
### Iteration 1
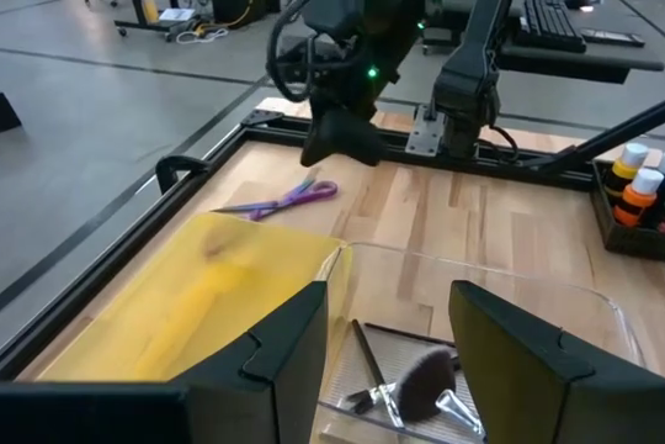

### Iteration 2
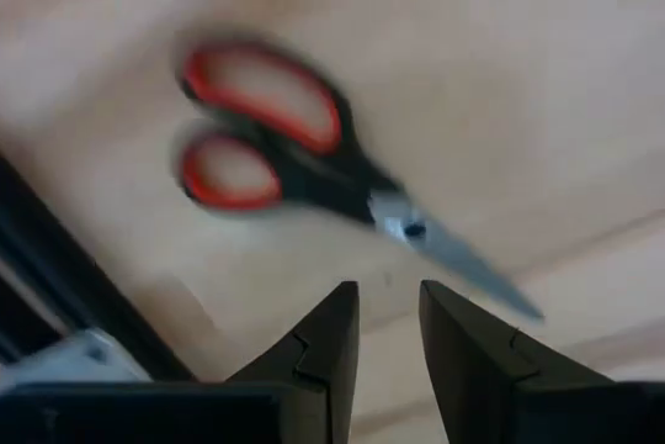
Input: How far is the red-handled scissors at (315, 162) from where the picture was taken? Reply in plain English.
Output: Close to 17.7 centimetres.
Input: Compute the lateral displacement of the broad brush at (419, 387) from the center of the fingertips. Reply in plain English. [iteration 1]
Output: I'd say 4.8 centimetres to the right.
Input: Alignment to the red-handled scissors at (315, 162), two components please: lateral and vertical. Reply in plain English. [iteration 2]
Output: Shift it 2.8 centimetres to the left and 2.1 centimetres up.
